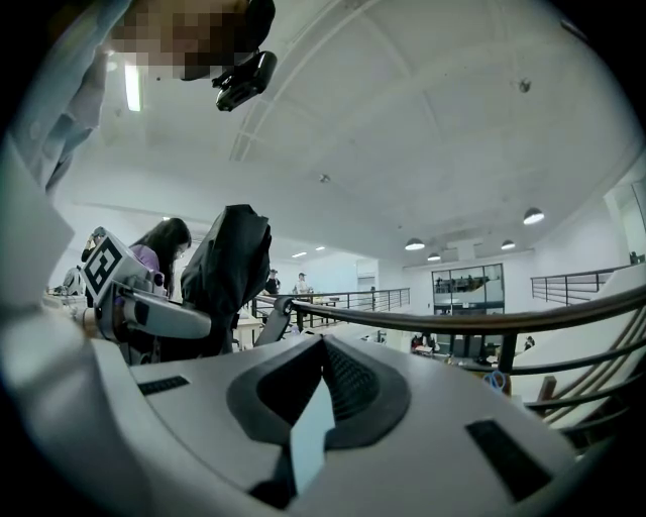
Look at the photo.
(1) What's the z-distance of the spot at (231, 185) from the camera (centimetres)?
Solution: 247.1 cm, roughly.
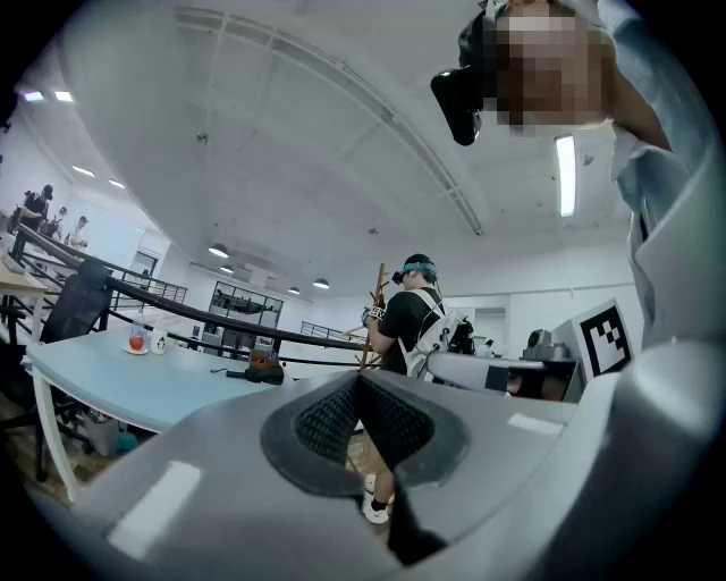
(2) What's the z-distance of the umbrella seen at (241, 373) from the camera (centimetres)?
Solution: 80.2 cm, roughly.
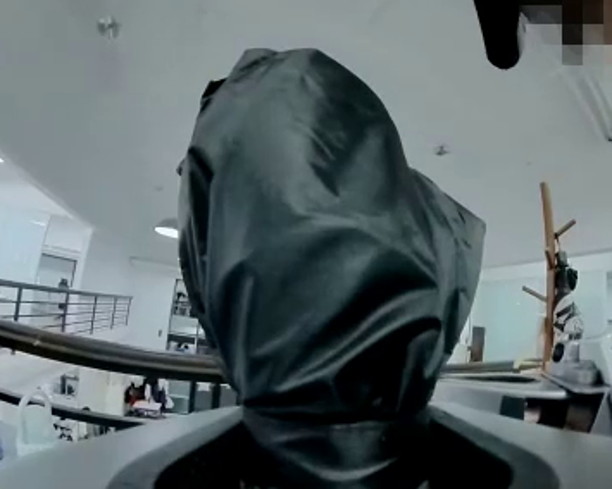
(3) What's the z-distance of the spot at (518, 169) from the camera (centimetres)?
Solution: 310.7 cm, roughly.
